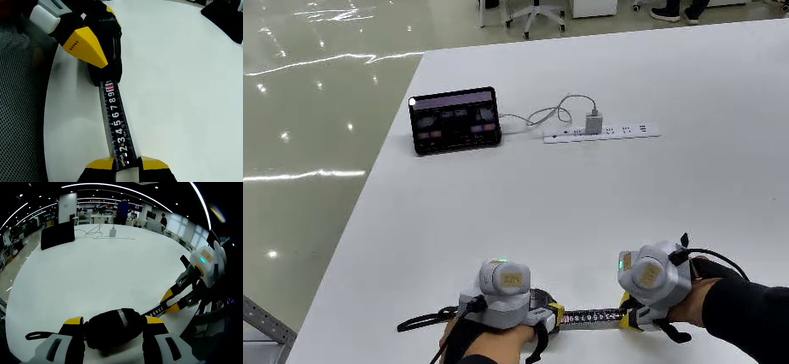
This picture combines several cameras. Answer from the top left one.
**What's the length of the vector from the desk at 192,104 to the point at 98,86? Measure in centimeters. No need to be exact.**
14

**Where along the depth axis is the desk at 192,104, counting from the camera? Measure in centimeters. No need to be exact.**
15

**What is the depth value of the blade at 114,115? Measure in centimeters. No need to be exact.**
14

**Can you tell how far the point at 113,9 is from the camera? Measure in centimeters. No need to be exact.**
33

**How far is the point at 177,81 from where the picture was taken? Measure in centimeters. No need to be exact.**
17

